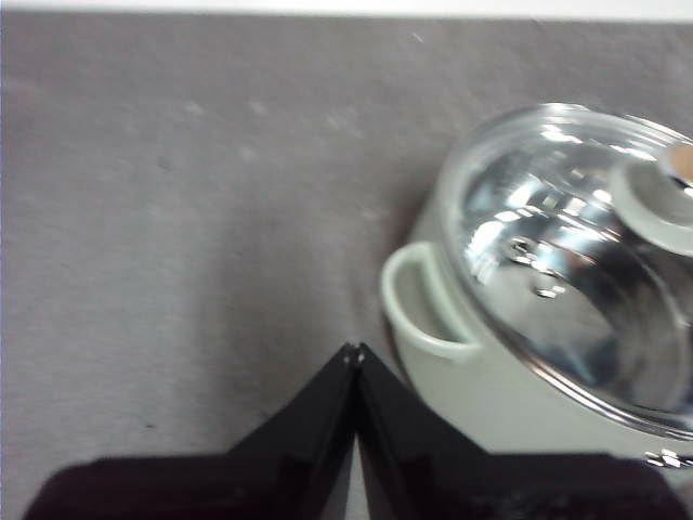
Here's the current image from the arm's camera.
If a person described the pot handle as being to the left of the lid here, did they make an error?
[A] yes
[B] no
B
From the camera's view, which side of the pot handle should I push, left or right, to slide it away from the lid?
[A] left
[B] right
B
